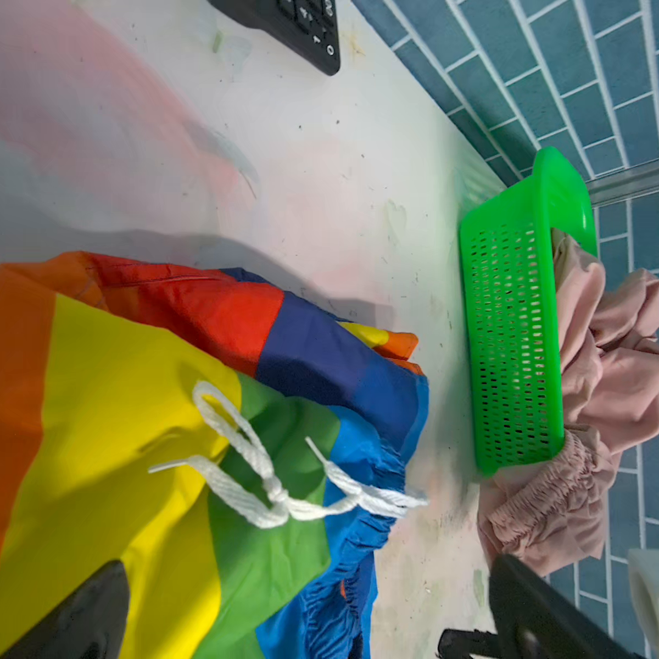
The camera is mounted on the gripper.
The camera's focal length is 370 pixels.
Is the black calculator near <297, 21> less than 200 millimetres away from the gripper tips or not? Nope.
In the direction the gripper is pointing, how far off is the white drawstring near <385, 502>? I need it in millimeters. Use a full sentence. The remaining forward travel before the fingers are even with the white drawstring near <385, 502> is 72 millimetres.
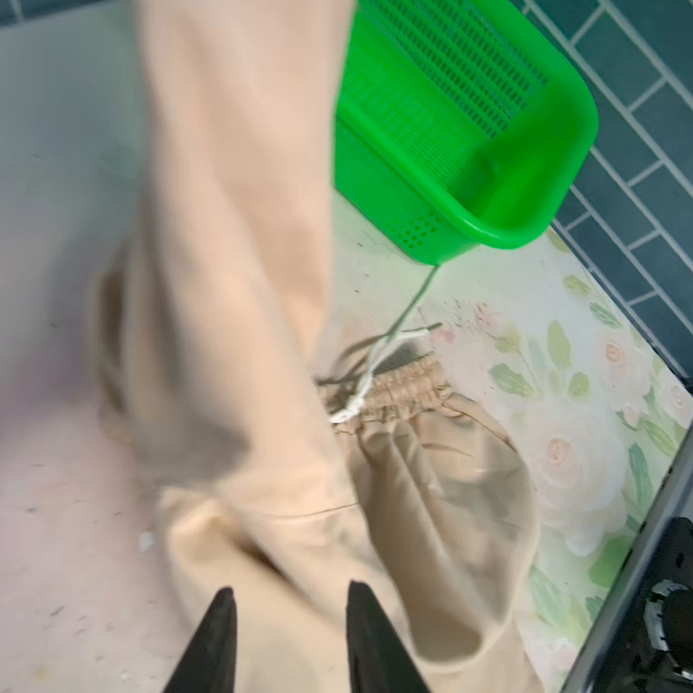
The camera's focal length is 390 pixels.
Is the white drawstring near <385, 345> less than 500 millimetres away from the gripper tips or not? Yep.
